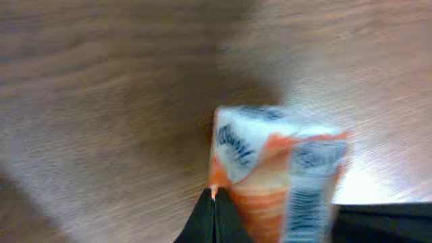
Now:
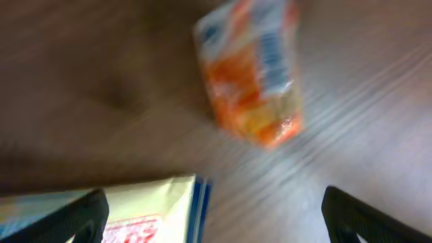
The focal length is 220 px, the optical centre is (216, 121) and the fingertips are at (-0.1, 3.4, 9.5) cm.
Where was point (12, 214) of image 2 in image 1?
out of view
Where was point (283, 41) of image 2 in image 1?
[322, 205]
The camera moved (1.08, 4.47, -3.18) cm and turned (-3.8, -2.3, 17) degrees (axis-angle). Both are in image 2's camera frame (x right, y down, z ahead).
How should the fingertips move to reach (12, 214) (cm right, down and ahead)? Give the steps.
Same point in image 1: out of view, so can't triangulate
Estimated depth ≈ 10.2 cm
Right of the camera ≈ -9.6 cm
Down from the camera ≈ 4.4 cm
Offset = (right, down, depth) − fingertips = (-9.6, 4.4, 10.2) − (-0.1, 3.4, 9.5) = (-9.5, 1.0, 0.7) cm
Between the fingers? no
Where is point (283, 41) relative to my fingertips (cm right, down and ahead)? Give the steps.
Same point in image 1: (322, 205)
Lens distortion: small
With the camera's turn undone = (322, 205) rotated by (3.8, 2.3, -17) degrees = (349, 155)
Disparity in y = 155 − 41 = 114 px
Pixels from centre = 155 − 121 = 34 px
Depth = (focal length × move down − pixels from centre × move ahead) ÷ disparity = (220 × 4.47 − 34 × (-3.18)) ÷ 114 = (983.4 − (-108.12)) ÷ 114 = 1091.52 ÷ 114 = 9.6 cm
Right of the camera = (x − centre x) × depth ÷ focal length = (283 − 216) × 9.6 ÷ 220 = 2.9 cm
Down from the camera = (y − centre y) × depth ÷ focal length = (41 − 121) × 9.6 ÷ 220 = -3.5 cm
Offset = (right, down, depth) − fingertips = (2.9, -3.5, 9.6) − (-0.1, 3.4, 9.5) = (3.0, -6.9, 0.1) cm
Between the fingers? no
